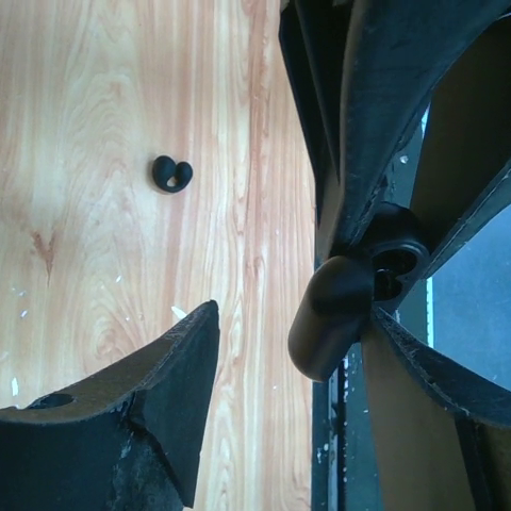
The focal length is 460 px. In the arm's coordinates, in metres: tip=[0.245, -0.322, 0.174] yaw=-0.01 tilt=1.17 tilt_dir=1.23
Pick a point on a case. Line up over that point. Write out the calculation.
Case: at (343, 303)
Spot straight below the gripper: (289, 313)
Gap right in the picture ≈ 0.000 m
Gap up in the picture ≈ 0.002 m
Picture right, in the arm's axes = (cos(yaw), sin(yaw)) = (cos(-0.01), sin(-0.01)) = (1.000, -0.010)
Picture up, in the arm's axes = (-sin(yaw), cos(yaw)) = (0.010, 1.000)
Move = gap right × picture right + gap up × picture up = 0.000 × (1.000, -0.010) + 0.002 × (0.010, 1.000) = (0.000, 0.002) m
Goal = tip + move = (0.245, -0.322) + (0.000, 0.002) = (0.245, -0.320) m
Distance to move = √(0.000² + 0.002²) = 0.002 m
Lined up before the move (within 0.02 m)? 0.002 < 0.02, so yes
